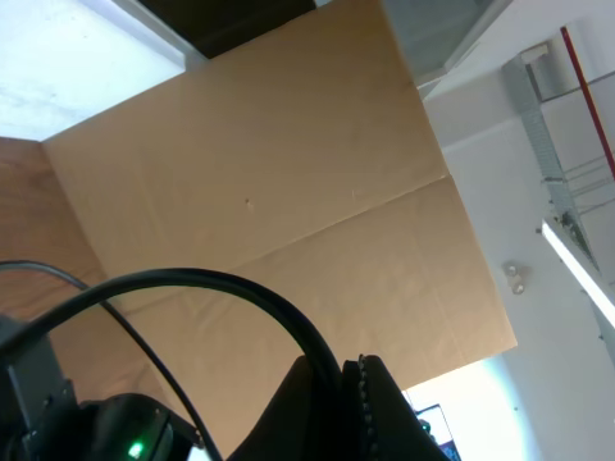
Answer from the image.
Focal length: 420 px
Input: quick q: the point at [378, 31] under 40 centimeters from the cam?
Output: No
Input: is the point at [578, 202] more distant from the lens than the point at [264, 249]
Output: Yes
Input: Find the distance between the point at [469, 168] and the camera.
Output: 340 centimeters
Input: Judging from the image, how far is the point at [561, 56] from the point at [378, 31]?
Output: 258 centimeters
